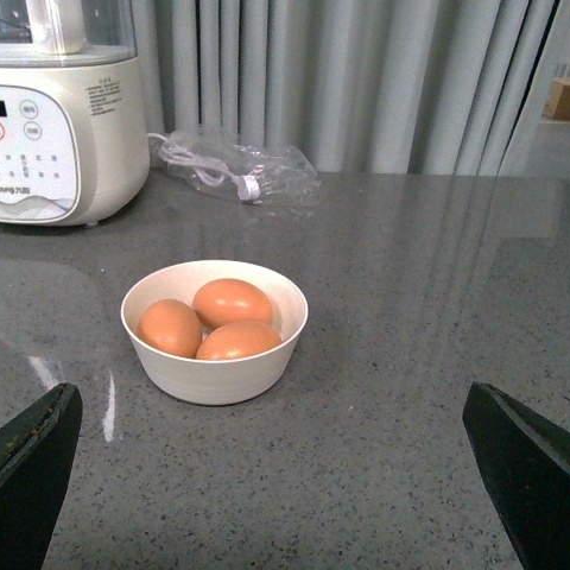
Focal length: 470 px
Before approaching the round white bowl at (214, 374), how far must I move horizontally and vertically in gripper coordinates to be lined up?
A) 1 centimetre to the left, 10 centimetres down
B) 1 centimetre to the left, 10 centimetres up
A)
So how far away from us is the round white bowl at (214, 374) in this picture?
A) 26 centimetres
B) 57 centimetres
A)
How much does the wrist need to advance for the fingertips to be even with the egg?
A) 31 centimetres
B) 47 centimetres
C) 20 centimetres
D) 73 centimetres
C)
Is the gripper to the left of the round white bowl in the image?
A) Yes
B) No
B)
